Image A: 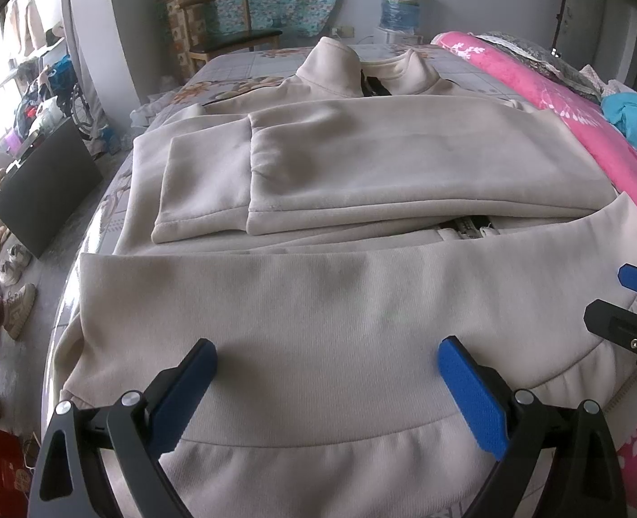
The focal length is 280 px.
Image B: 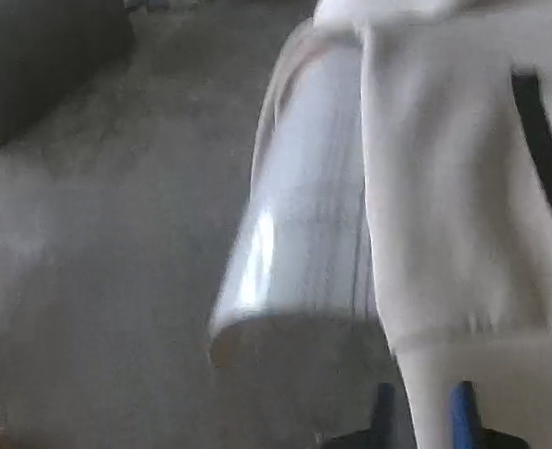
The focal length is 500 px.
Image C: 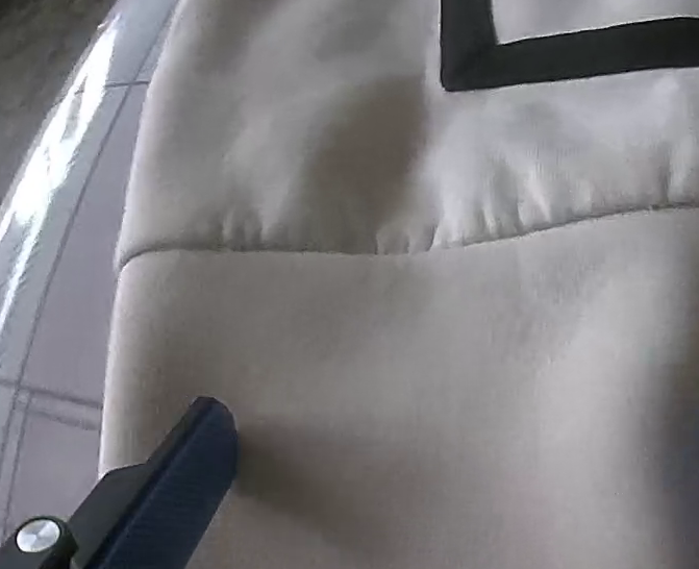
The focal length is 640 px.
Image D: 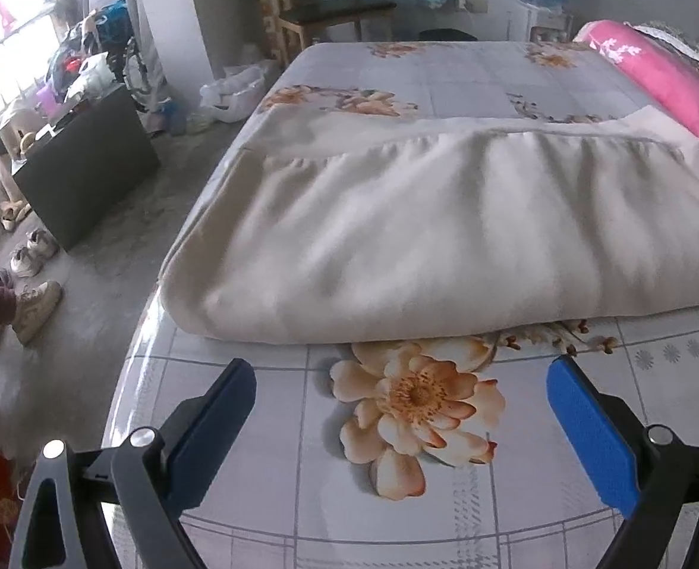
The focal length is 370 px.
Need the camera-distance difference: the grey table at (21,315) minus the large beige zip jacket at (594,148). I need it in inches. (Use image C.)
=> 1.3 inches
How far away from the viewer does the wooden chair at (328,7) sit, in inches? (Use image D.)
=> 45.2 inches
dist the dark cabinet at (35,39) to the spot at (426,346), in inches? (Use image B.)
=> 55.7 inches
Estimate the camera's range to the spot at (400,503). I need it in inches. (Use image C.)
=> 4.3 inches
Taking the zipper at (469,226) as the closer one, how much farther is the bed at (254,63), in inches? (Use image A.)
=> 9.9 inches
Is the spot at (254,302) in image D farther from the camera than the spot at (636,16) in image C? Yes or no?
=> yes
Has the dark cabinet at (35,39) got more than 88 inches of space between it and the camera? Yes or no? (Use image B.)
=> no
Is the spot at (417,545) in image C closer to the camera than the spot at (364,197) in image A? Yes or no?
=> yes
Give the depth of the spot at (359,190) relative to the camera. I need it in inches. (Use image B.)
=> 9.1 inches
